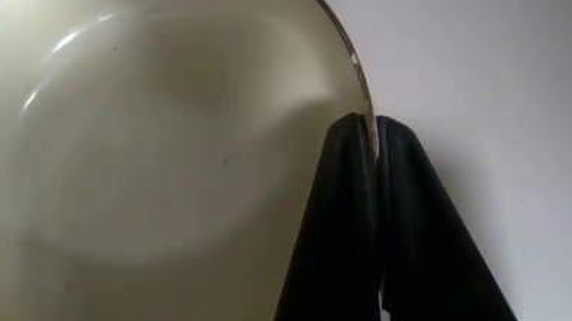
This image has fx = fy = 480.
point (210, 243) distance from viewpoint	16.7 cm
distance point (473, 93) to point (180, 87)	9.9 cm
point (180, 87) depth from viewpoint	17.2 cm
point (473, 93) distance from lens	14.6 cm
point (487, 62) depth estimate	14.6 cm
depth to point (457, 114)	14.6 cm
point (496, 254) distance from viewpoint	13.8 cm
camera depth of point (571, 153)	13.6 cm
